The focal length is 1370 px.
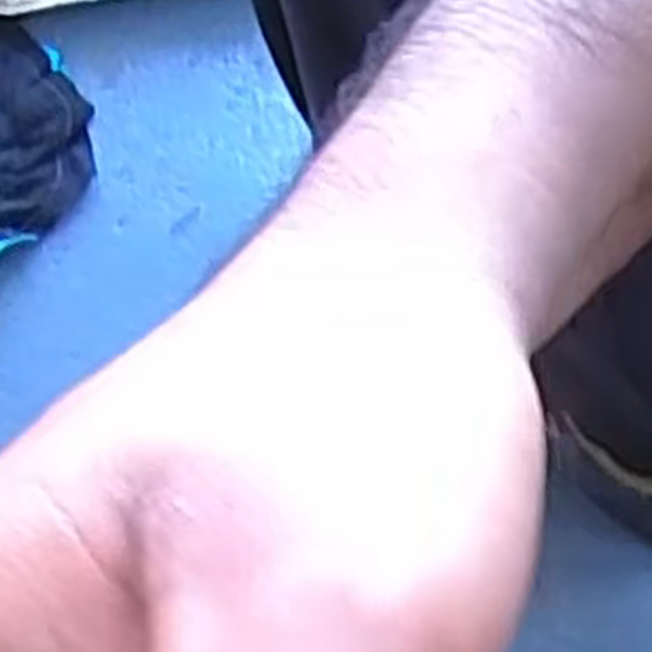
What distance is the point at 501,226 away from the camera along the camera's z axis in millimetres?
193

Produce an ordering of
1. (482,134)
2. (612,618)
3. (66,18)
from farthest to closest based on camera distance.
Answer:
(66,18) → (612,618) → (482,134)

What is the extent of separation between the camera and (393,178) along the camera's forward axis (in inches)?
7.68

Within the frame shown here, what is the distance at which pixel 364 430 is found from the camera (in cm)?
16.5

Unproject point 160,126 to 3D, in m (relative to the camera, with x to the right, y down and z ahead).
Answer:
(-0.101, -0.122, 0.830)

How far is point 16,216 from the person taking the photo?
0.801 m

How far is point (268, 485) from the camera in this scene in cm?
15.6

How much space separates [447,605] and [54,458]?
0.048 m

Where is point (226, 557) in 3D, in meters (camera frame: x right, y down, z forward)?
(-0.011, 0.024, 0.149)

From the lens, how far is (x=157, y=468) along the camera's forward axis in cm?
15.9

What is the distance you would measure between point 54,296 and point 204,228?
95mm

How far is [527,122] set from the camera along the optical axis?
0.665 feet

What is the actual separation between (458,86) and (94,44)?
0.664 meters

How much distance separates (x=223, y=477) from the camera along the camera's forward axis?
0.156 metres

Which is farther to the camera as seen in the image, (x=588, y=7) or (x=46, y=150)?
(x=46, y=150)

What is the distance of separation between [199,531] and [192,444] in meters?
0.012

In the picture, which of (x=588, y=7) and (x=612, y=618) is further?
(x=612, y=618)

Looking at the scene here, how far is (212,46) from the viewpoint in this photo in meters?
0.842

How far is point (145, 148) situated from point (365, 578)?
70.1 centimetres

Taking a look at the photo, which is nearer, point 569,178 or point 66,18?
point 569,178

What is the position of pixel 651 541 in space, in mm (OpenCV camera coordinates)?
(173, 114, 766)

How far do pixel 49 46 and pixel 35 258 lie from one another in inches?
5.40

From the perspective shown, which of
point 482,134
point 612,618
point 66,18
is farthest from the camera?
point 66,18
